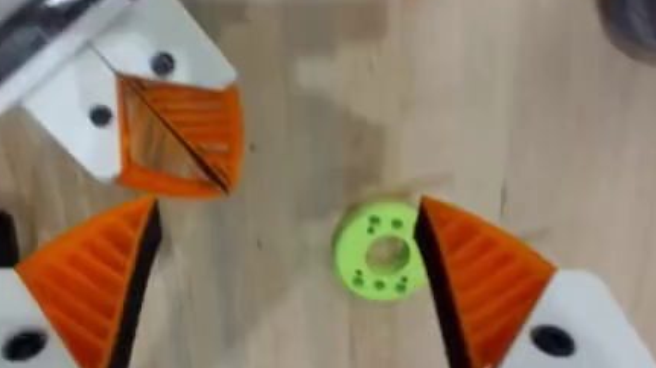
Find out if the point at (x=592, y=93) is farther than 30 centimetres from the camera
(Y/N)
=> Y
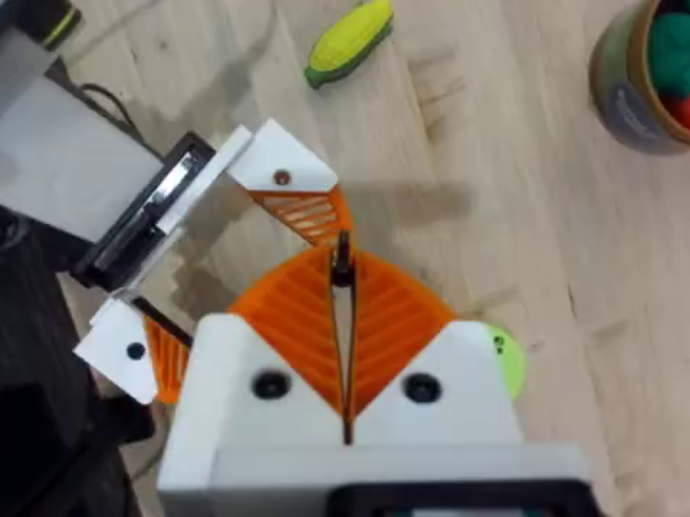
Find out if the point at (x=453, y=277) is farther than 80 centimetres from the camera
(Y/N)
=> N
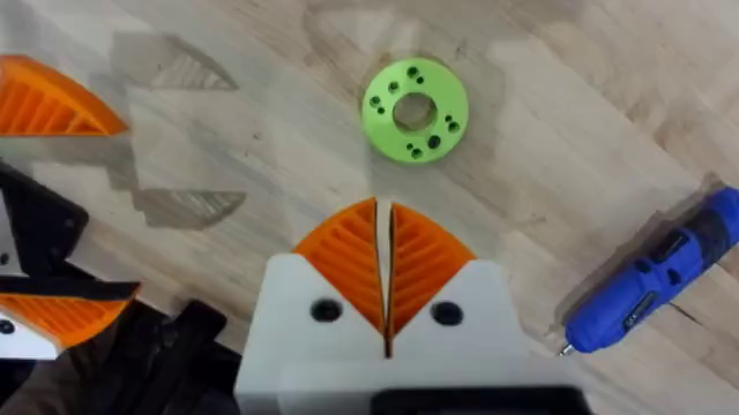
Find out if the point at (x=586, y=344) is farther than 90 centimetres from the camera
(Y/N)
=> N
